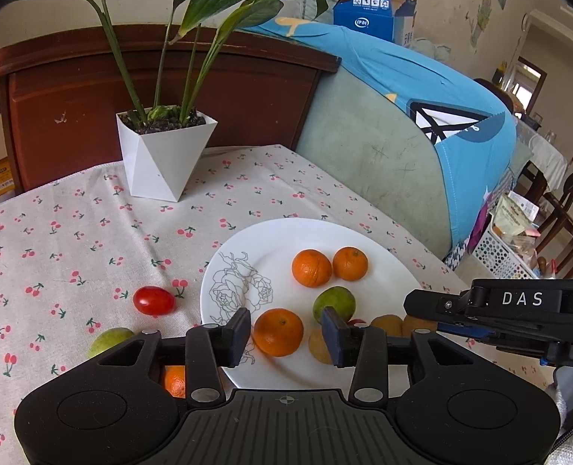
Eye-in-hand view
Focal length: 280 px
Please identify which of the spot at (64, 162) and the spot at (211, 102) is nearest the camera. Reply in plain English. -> The spot at (64, 162), by the look of it.
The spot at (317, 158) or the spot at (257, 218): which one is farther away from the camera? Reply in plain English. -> Looks like the spot at (317, 158).
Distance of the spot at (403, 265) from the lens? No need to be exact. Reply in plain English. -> It's 267mm away.
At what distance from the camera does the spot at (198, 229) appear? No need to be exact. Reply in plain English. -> It's roughly 258mm from the lens.
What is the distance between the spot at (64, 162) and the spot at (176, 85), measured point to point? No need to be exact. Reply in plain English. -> Estimated: 159mm.
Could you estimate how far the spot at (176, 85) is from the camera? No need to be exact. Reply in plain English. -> Estimated at 280mm.
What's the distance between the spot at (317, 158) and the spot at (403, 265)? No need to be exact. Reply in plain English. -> About 279mm apart.
